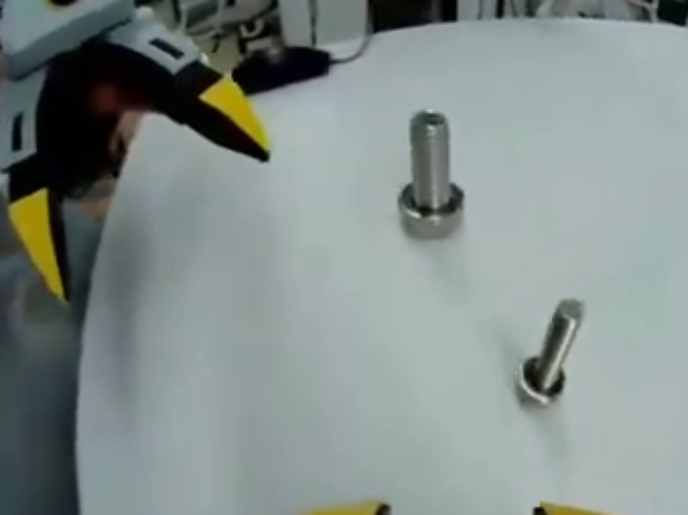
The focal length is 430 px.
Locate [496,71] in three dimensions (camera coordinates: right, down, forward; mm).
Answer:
(140, -190, 382)

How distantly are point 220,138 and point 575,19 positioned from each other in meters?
0.590

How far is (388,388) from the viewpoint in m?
0.178

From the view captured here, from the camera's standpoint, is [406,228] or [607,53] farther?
[607,53]

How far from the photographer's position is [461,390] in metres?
0.170

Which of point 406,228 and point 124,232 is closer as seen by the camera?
point 406,228

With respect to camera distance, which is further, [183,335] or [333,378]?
[183,335]

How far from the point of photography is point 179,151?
0.375 metres

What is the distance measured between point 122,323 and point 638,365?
0.284 m

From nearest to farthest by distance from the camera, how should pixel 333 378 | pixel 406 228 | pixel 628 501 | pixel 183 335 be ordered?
pixel 628 501 < pixel 333 378 < pixel 183 335 < pixel 406 228

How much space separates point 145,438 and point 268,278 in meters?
0.109

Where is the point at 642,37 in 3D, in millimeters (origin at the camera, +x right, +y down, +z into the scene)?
(408, -353, 465)

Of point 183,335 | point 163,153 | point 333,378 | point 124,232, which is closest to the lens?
point 333,378

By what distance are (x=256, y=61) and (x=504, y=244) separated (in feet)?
1.109

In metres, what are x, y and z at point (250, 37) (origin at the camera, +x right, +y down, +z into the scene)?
(-0.704, -1.501, 2.631)

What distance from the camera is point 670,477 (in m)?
0.118

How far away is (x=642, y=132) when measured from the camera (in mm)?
285

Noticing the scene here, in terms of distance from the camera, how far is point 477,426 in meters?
0.157

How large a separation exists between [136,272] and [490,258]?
225mm

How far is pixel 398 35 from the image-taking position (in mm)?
495

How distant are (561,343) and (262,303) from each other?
6.00 inches

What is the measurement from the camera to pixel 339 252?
240 millimetres

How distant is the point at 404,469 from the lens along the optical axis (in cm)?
15.1
